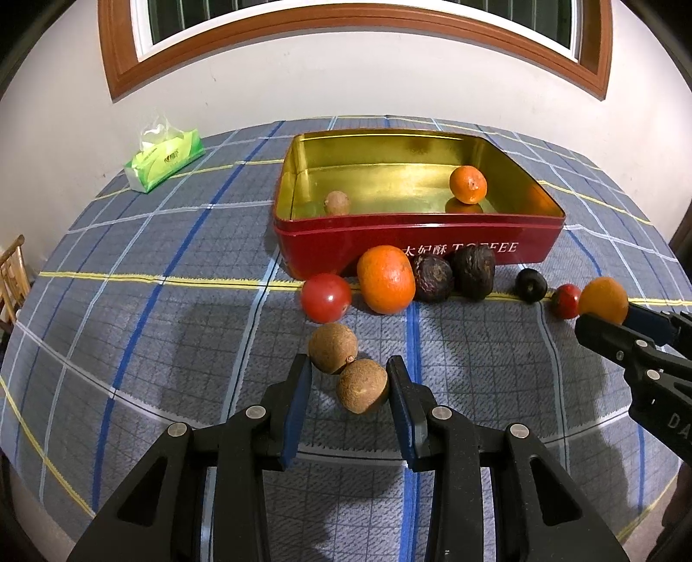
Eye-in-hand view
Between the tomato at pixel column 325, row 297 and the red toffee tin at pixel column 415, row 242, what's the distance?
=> 70 mm
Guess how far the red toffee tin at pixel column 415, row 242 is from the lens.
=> 169 mm
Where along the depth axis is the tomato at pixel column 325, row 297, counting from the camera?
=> 151 mm
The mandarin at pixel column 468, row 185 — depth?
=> 223 mm
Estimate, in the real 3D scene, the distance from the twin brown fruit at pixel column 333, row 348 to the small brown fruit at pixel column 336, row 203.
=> 140 mm
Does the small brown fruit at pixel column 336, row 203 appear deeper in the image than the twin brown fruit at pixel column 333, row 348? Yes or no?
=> yes
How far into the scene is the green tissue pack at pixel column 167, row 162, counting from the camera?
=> 322 mm
